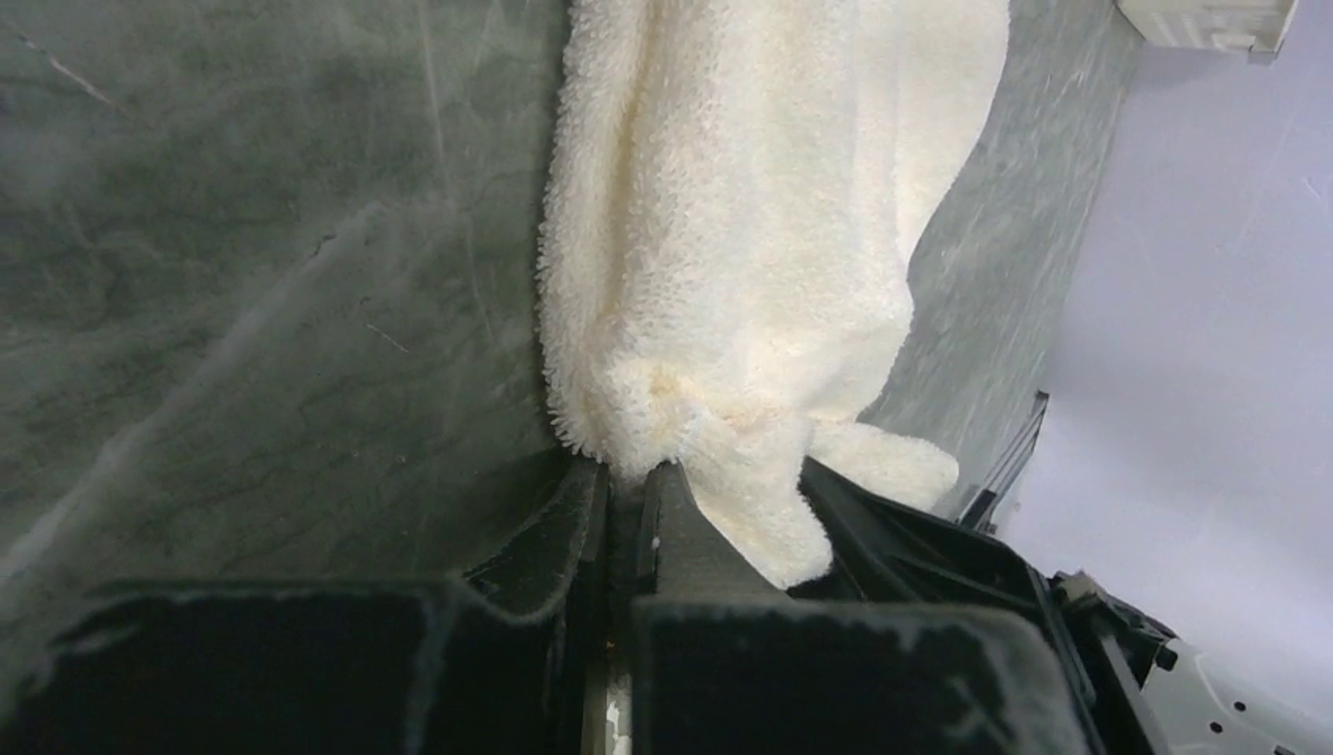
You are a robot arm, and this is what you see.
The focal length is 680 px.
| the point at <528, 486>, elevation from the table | 0 centimetres |
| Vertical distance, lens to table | 9 centimetres |
